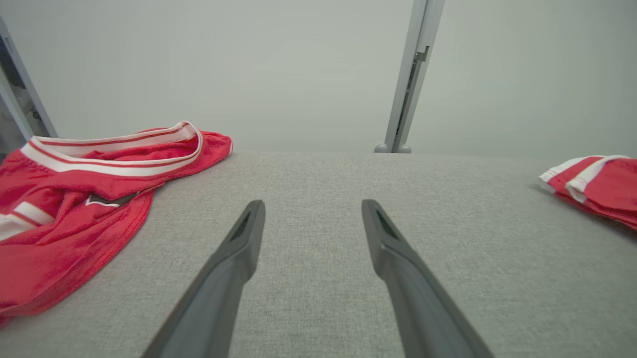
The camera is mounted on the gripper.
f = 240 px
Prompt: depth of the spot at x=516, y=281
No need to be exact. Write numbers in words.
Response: One hundred eighty-six millimetres

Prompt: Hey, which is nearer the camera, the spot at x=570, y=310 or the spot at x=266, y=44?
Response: The spot at x=570, y=310

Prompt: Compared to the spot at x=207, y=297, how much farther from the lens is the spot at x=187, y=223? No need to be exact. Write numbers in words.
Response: One hundred seventy-one millimetres

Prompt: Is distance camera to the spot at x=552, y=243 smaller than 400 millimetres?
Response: Yep

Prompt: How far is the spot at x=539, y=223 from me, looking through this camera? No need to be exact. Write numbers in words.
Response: Two hundred forty-six millimetres

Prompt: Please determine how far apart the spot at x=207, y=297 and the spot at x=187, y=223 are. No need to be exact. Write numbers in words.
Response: One hundred ninety-seven millimetres

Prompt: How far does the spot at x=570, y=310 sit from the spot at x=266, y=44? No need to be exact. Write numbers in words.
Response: Six hundred eighty-eight millimetres

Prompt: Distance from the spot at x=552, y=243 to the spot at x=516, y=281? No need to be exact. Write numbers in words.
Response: Seventy-seven millimetres

